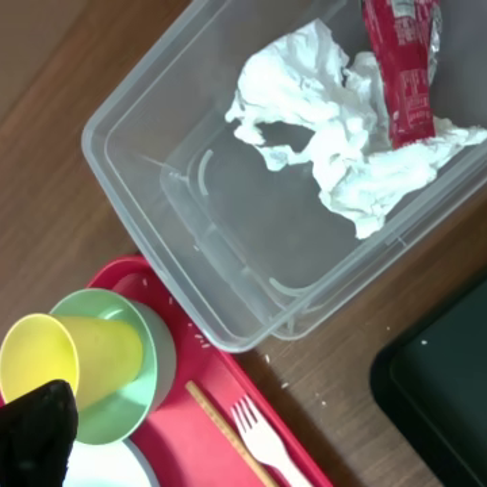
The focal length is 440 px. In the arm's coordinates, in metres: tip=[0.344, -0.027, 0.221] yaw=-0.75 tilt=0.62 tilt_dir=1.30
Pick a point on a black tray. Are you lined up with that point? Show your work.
Black tray: at (444, 371)
Spot straight below the gripper: (388, 326)
Gap right in the image ≈ 0.036 m
Gap up in the image ≈ -0.029 m
Image right, in the arm's axes = (cos(yaw), sin(yaw)) = (cos(-0.75), sin(-0.75)) = (0.732, -0.682)
Image up, in the arm's axes = (-sin(yaw), cos(yaw)) = (0.682, 0.732)
Move = gap right × image right + gap up × image up = 0.036 × (0.732, -0.682) + (-0.029) × (0.682, 0.732) = (0.007, -0.046) m
New position = tip + move = (0.344, -0.027) + (0.007, -0.046) = (0.351, -0.073) m
Length of the move = √(0.007² + (-0.046)²) = 0.047 m
Lined up (within 0.02 m)? 0.047 ≥ 0.02, so no
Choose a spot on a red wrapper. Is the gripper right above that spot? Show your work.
Red wrapper: at (405, 45)
Spot straight below the gripper: (388, 326)
Gap right in the image ≈ 0.019 m
Gap up in the image ≈ 0.188 m
Image right, in the arm's axes = (cos(yaw), sin(yaw)) = (cos(-0.75), sin(-0.75)) = (0.732, -0.682)
Image up, in the arm's axes = (-sin(yaw), cos(yaw)) = (0.682, 0.732)
Move = gap right × image right + gap up × image up = 0.019 × (0.732, -0.682) + 0.188 × (0.682, 0.732) = (0.142, 0.125) m
New position = tip + move = (0.344, -0.027) + (0.142, 0.125) = (0.486, 0.098) m
Length of the move = √(0.142² + 0.125²) = 0.189 m
Lined up (within 0.02 m)? 0.189 ≥ 0.02, so no
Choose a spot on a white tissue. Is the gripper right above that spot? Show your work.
White tissue: at (294, 89)
Spot straight below the gripper: (388, 326)
Gap right in the image ≈ -0.051 m
Gap up in the image ≈ 0.155 m
Image right, in the arm's axes = (cos(yaw), sin(yaw)) = (cos(-0.75), sin(-0.75)) = (0.732, -0.682)
Image up, in the arm's axes = (-sin(yaw), cos(yaw)) = (0.682, 0.732)
Move = gap right × image right + gap up × image up = -0.051 × (0.732, -0.682) + 0.155 × (0.682, 0.732) = (0.068, 0.148) m
New position = tip + move = (0.344, -0.027) + (0.068, 0.148) = (0.412, 0.121) m
Length of the move = √(0.068² + 0.148²) = 0.163 m
Lined up (within 0.02 m)? 0.163 ≥ 0.02, so no
